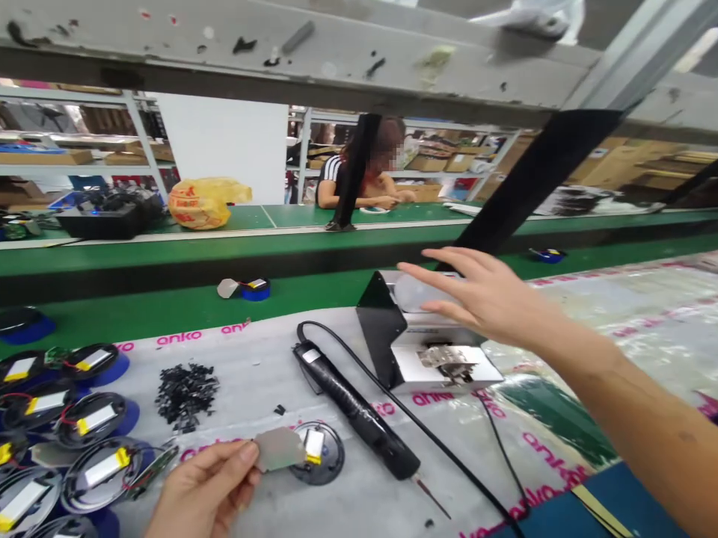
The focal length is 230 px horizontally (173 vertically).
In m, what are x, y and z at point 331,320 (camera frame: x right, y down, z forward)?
(-0.051, 0.123, 0.426)

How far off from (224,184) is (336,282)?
50.6 centimetres

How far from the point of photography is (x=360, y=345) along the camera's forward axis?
39.6cm

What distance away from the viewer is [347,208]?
73.3 cm

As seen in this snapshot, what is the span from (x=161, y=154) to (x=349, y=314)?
223.0 cm

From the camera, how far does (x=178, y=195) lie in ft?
1.71

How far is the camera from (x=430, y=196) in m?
2.35

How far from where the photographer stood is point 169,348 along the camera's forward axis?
0.30 meters

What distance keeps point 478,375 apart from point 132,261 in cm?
81.3

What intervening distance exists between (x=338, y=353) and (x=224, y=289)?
26.1 cm

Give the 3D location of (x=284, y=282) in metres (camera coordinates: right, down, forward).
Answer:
(-0.169, 0.040, 0.511)

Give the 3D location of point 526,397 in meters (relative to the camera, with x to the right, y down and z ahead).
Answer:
(0.232, 0.247, 0.418)

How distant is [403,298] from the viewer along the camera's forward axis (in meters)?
0.32

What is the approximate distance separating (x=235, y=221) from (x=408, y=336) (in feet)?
2.25

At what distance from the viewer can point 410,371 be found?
1.006 feet

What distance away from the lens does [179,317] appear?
352 millimetres

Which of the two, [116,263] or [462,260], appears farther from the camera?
[116,263]

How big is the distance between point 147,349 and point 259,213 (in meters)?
0.71

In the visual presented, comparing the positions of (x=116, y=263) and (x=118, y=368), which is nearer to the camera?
(x=118, y=368)

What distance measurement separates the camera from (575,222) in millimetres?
1618
